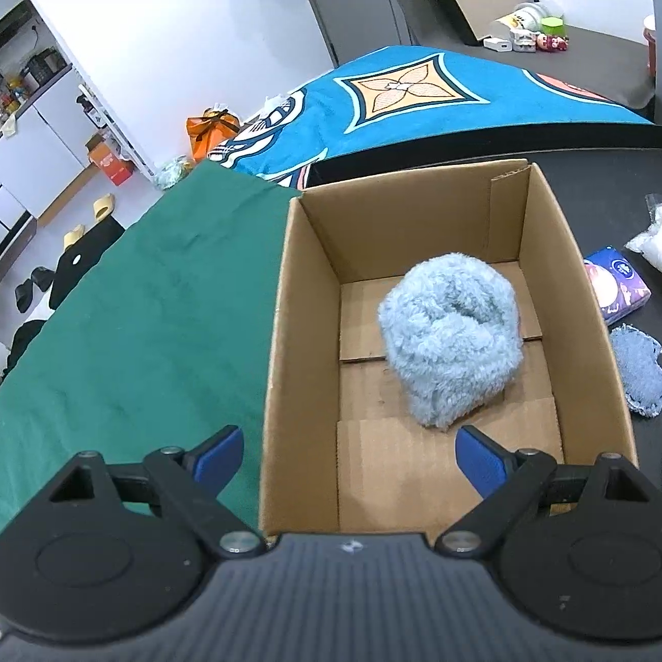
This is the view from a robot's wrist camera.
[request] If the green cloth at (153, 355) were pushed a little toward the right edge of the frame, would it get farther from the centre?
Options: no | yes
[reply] no
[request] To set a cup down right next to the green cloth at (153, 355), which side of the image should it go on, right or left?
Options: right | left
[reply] left
